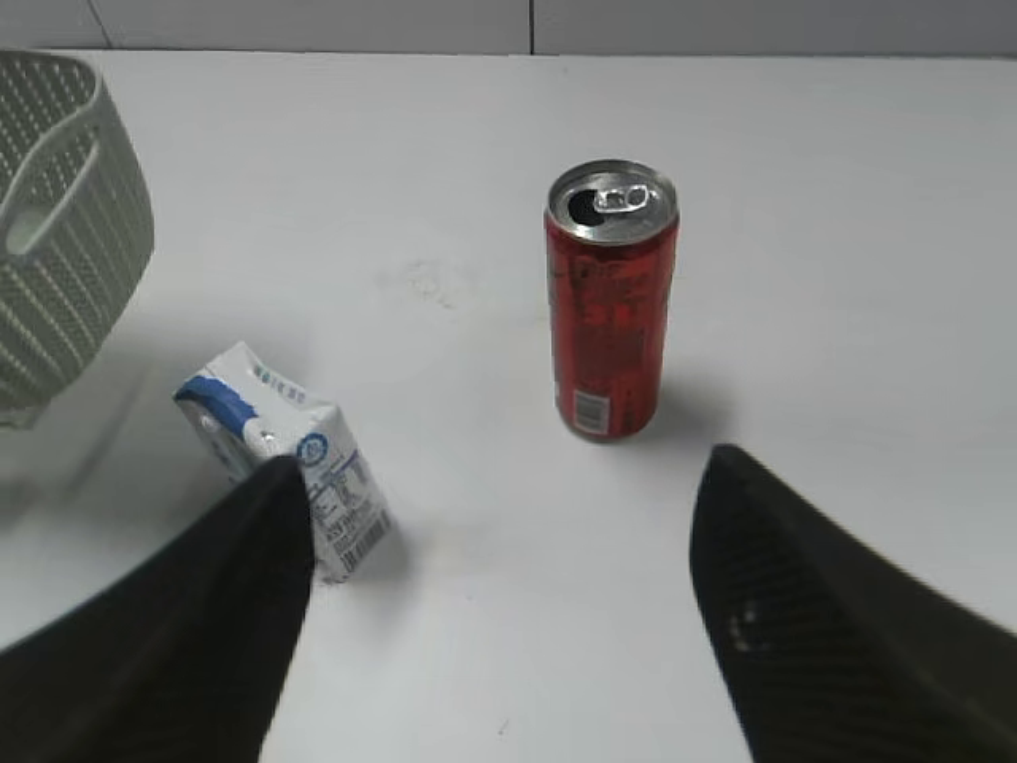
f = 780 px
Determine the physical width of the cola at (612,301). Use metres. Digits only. 0.052
